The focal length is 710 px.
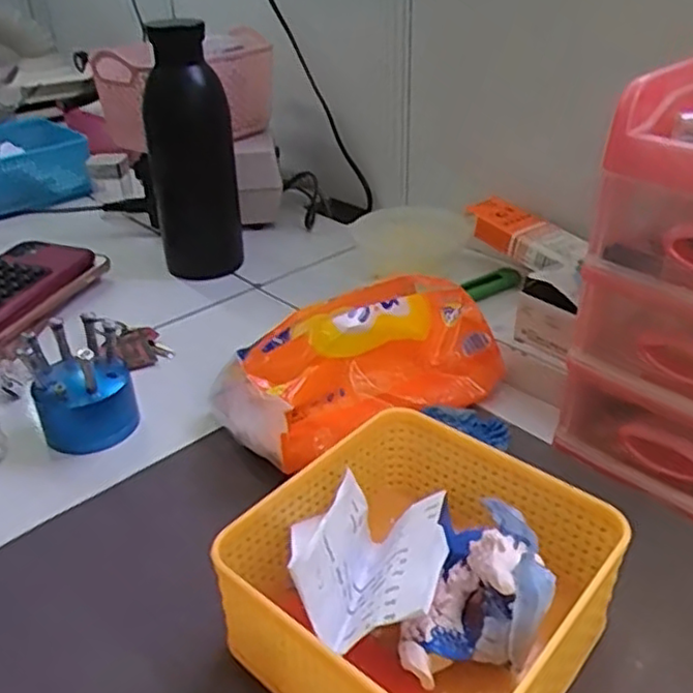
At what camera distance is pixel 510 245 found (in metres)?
0.57

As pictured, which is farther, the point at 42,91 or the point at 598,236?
the point at 42,91

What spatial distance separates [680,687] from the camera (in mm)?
298

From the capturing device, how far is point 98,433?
436mm

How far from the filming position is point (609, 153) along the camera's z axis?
13.17 inches

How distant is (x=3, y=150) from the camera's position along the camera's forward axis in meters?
0.76

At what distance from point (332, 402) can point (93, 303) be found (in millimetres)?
303

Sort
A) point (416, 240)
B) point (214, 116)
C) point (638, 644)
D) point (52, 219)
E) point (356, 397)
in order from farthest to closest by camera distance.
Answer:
point (52, 219)
point (416, 240)
point (214, 116)
point (356, 397)
point (638, 644)

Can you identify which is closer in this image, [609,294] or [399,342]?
[609,294]

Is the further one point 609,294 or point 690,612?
point 609,294

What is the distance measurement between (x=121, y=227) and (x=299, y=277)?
223 millimetres

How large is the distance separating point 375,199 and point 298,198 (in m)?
0.08

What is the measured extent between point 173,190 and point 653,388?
1.340 feet

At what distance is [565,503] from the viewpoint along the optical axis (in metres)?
0.32

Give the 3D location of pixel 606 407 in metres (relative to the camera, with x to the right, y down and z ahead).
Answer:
(0.153, 0.036, 0.418)

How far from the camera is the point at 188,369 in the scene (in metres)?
0.53

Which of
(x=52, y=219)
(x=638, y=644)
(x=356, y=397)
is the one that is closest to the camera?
(x=638, y=644)

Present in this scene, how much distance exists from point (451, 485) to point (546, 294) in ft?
0.50

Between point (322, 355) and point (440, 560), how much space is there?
14.8 centimetres

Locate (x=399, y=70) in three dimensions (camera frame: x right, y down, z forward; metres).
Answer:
(0.049, -0.252, 0.652)

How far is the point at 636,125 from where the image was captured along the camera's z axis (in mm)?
328

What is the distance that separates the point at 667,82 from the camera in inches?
13.25

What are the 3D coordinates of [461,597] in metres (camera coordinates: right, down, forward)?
(0.049, 0.105, 0.299)
